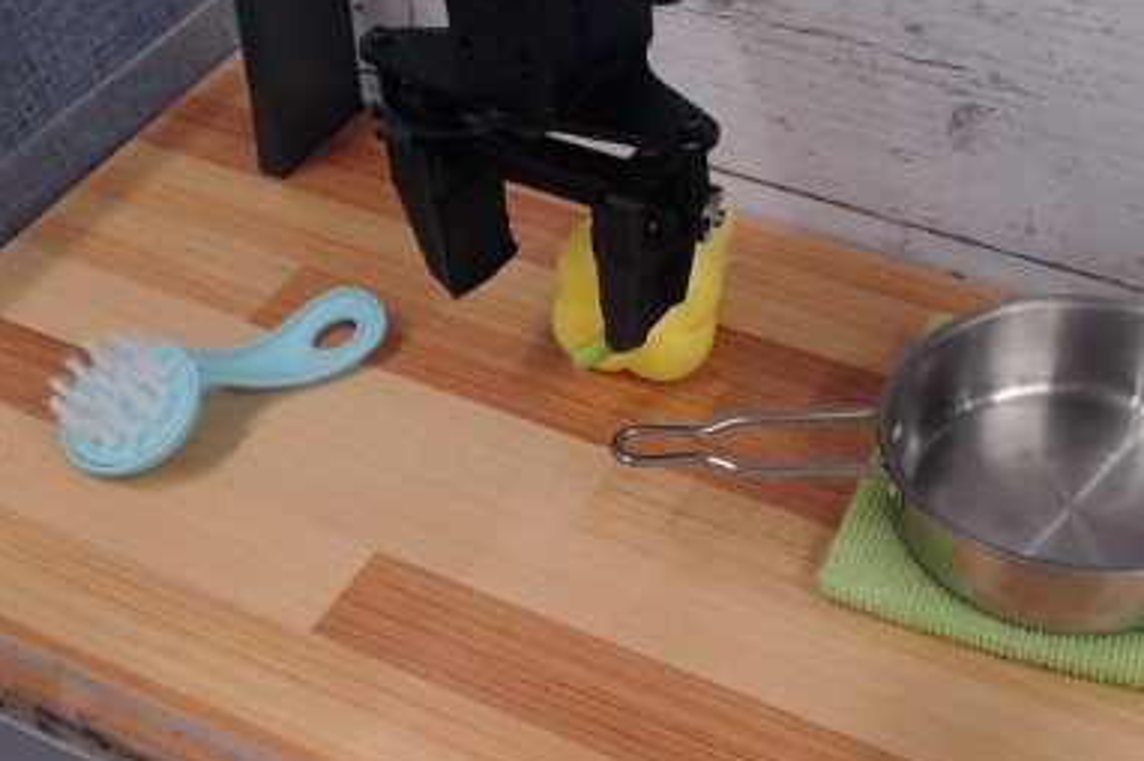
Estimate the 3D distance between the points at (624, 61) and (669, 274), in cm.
5.5
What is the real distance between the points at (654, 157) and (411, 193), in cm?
7.2
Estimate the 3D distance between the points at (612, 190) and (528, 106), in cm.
2.8
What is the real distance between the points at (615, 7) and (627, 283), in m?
0.065
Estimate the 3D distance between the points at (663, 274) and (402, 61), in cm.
8.3
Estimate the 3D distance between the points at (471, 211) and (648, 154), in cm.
6.7
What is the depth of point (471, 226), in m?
0.481
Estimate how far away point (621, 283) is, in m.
0.444
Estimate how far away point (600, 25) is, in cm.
42.8
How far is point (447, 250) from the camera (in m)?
0.476
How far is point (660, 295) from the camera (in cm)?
46.4
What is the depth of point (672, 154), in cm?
42.9
